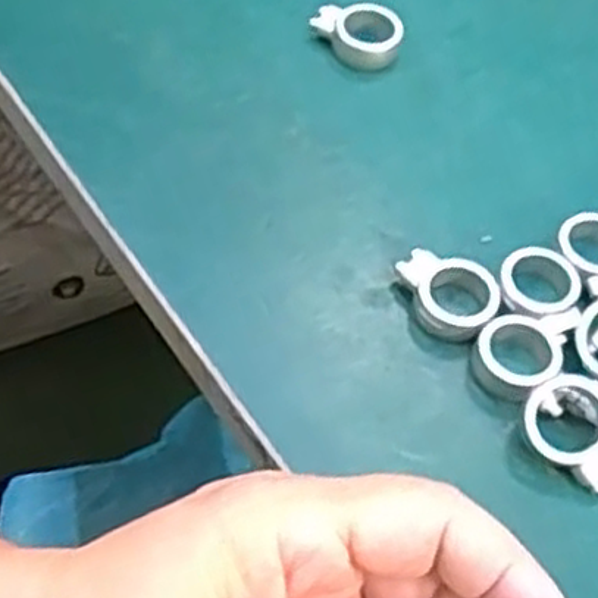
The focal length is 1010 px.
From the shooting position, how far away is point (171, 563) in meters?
0.20

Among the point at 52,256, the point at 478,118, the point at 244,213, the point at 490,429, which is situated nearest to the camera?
the point at 490,429

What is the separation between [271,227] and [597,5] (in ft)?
0.59

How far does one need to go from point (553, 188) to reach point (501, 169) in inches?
0.75

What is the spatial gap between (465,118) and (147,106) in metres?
0.12

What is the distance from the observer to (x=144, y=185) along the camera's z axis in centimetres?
34.2

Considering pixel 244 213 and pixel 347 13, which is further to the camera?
pixel 347 13

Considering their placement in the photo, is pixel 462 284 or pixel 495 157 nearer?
pixel 462 284

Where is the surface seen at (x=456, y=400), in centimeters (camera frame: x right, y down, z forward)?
(4.8, 3.1, 30.7)

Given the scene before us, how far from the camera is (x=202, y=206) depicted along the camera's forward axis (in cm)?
34.2

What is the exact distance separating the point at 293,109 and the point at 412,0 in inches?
3.11

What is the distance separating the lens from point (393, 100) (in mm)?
379

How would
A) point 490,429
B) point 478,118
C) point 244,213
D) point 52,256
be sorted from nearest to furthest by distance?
point 490,429
point 244,213
point 478,118
point 52,256

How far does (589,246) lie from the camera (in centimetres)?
34.4

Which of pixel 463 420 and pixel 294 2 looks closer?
pixel 463 420

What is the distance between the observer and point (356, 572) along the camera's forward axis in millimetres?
215

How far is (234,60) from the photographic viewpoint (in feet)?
1.25

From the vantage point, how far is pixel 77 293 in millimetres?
1019

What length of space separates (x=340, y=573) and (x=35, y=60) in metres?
0.25

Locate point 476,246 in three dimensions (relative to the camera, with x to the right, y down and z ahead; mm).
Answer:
(60, -17, 344)

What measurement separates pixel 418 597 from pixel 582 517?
0.278 ft

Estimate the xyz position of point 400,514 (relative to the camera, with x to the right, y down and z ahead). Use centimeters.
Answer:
(2.1, 4.5, 20.6)

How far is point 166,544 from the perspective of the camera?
0.21m
